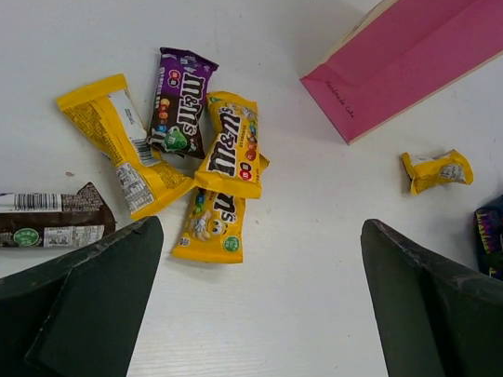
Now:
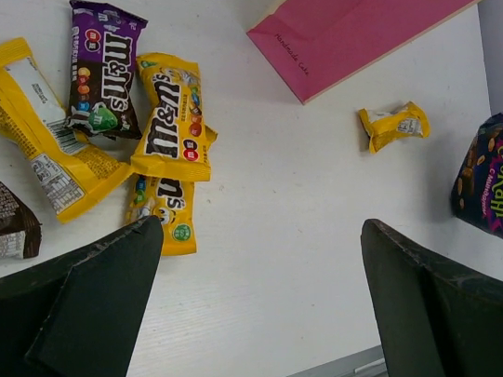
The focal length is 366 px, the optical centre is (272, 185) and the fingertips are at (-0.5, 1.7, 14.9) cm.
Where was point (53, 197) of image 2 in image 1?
[129, 199]
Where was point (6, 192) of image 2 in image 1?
[94, 191]
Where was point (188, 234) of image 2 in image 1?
[236, 246]
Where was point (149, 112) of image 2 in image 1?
[213, 138]
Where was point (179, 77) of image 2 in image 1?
[240, 111]
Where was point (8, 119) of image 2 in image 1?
[105, 133]
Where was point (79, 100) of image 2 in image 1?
[159, 123]
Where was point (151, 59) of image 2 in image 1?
[218, 96]
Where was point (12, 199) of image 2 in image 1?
[98, 198]
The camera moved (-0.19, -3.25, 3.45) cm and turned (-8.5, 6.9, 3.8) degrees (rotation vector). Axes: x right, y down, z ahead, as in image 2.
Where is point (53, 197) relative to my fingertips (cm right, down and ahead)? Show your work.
Same point in image 1: (129, 199)
Lens distortion: small
With the camera's turn undone = (129, 199) rotated by (8.5, -6.9, -3.8) degrees = (74, 155)
Parallax in y = 155 - 197 = -42 px
Pixels from centre = 155 - 185 = -30 px
Depth = (focal length * move down - pixels from centre * move ahead) / parallax = (366 * (-3.25) - (-30) * 3.45) / (-42) = (-1189.5 - (-103.5)) / (-42) = -1086 / (-42) = 25.9 cm
Right of the camera: about -15.7 cm
Down from the camera: about 0.9 cm
Offset = (right, down, depth) - fingertips = (-15.7, 0.9, 25.9) - (-0.5, 1.7, 14.9) = (-15.2, -0.8, 11.0) cm
Between the fingers? no
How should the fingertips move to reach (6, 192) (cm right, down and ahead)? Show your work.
Same point in image 1: (94, 191)
Lens distortion: small
With the camera's turn undone = (94, 191) rotated by (8.5, -6.9, -3.8) degrees = (33, 149)
Parallax in y = 149 - 192 = -43 px
Pixels from centre = 149 - 185 = -36 px
Depth = (focal length * move down - pixels from centre * move ahead) / parallax = (366 * (-3.25) - (-36) * 3.45) / (-43) = (-1189.5 - (-124.2)) / (-43) = -1065.3 / (-43) = 24.8 cm
Right of the camera: about -18.3 cm
Down from the camera: about 0.5 cm
Offset = (right, down, depth) - fingertips = (-18.3, 0.5, 24.8) - (-0.5, 1.7, 14.9) = (-17.8, -1.2, 9.9) cm
Between the fingers? no
